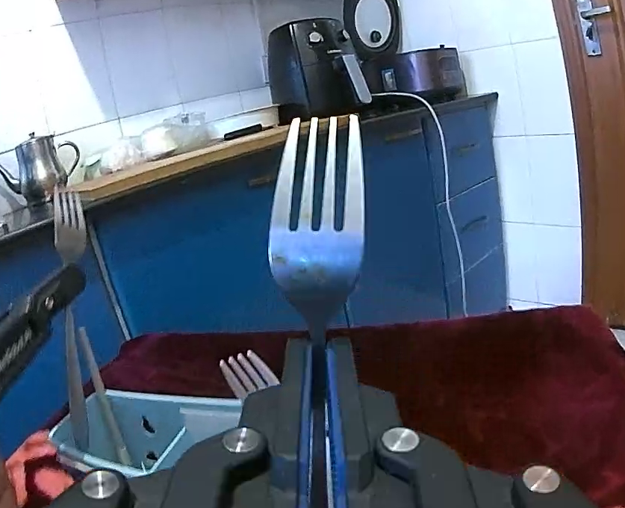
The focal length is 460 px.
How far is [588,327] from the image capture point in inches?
15.31

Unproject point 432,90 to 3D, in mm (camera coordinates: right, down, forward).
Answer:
(359, -486, 1270)

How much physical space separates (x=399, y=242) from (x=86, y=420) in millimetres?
944

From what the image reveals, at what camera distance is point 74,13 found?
978 millimetres

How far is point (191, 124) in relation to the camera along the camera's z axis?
1.085 meters

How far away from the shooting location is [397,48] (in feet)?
4.899

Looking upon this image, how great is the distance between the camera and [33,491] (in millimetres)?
328

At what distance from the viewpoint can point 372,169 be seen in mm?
1025

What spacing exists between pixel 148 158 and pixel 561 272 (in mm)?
1312

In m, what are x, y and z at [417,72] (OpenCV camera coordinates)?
(0.313, -0.536, 1.261)

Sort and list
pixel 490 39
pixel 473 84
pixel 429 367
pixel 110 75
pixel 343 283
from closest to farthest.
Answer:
pixel 343 283 → pixel 429 367 → pixel 110 75 → pixel 490 39 → pixel 473 84

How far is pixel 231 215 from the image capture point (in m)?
0.803

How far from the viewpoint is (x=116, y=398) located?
0.880ft

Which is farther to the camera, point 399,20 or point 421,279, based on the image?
point 399,20

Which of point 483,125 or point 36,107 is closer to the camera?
point 36,107

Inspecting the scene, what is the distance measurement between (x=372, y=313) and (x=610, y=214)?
2.624ft

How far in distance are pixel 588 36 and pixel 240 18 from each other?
41.78 inches
